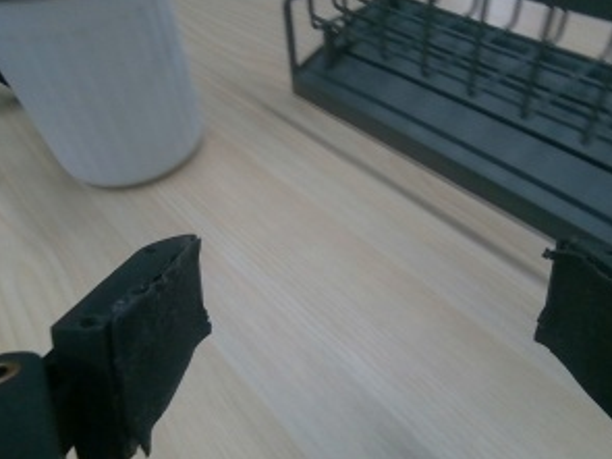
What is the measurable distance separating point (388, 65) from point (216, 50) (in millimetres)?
154

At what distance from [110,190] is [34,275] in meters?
0.059

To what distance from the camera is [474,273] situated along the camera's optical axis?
19.3 centimetres

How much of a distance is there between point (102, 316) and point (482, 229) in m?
0.182

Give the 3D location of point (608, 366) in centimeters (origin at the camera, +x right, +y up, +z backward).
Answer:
(5.4, -2.4, -7.7)

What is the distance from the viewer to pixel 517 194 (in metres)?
0.203

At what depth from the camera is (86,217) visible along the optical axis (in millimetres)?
238

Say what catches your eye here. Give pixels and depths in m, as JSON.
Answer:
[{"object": "mug", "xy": [84, 82], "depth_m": 0.200}]

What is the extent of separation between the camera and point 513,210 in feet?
0.691

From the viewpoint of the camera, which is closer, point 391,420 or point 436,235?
point 391,420

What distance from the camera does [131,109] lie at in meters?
0.216

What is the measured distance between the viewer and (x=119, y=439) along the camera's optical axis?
0.068m

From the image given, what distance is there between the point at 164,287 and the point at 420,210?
163 millimetres

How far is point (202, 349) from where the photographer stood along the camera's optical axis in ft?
0.589

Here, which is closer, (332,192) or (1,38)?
(1,38)

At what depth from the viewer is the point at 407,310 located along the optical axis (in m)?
0.183

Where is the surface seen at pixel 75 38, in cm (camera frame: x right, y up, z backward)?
(-9.3, 7.7, -18.6)

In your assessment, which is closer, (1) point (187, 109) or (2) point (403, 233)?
(2) point (403, 233)
